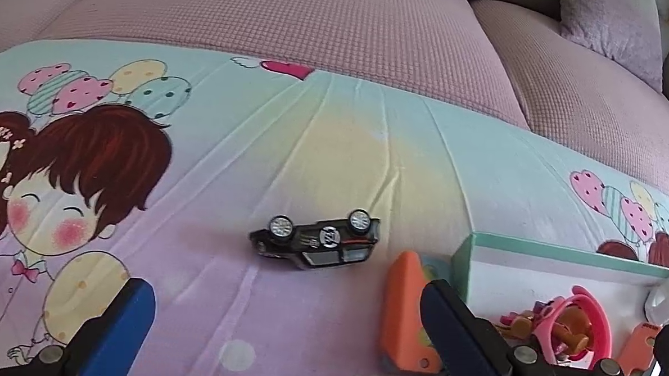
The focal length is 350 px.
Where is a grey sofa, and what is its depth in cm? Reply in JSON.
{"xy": [288, 15], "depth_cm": 40.5}
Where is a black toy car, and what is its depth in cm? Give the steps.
Location: (317, 243)
Edges: (252, 245), (378, 235)
Size in pixels = sqrt((378 - 252)**2 + (245 - 235)**2) = 126 px
Real size ~ 7.0 cm
Distance from the camera = focal length * real size / size in pixels = 350 * 7.0 / 126 = 19.4 cm
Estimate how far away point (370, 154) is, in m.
0.255
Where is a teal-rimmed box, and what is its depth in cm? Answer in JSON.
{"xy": [539, 251], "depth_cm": 18.0}
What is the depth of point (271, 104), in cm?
28.4
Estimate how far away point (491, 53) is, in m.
0.427
